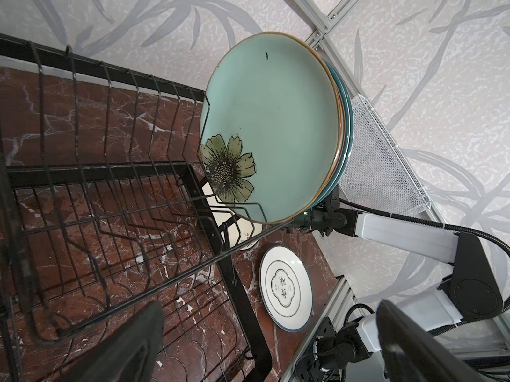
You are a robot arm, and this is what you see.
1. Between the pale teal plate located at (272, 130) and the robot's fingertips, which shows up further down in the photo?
In the photo, the robot's fingertips appear further down.
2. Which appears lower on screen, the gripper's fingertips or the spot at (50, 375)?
In the photo, the spot at (50, 375) appears lower than the gripper's fingertips.
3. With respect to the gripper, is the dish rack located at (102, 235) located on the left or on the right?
Left!
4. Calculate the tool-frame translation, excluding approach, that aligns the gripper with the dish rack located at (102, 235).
The in-plane displacement from the gripper axis to the dish rack located at (102, 235) amounts to 27.6 cm to the left and 13.4 cm down.
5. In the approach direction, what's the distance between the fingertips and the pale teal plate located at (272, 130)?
Around 19.6 cm to go.
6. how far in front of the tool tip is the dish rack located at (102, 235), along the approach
Roughly 22.1 cm ahead of the tips.
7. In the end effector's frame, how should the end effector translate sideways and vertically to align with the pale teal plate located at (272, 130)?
Move 0.3 cm to the right and 3.2 cm up.
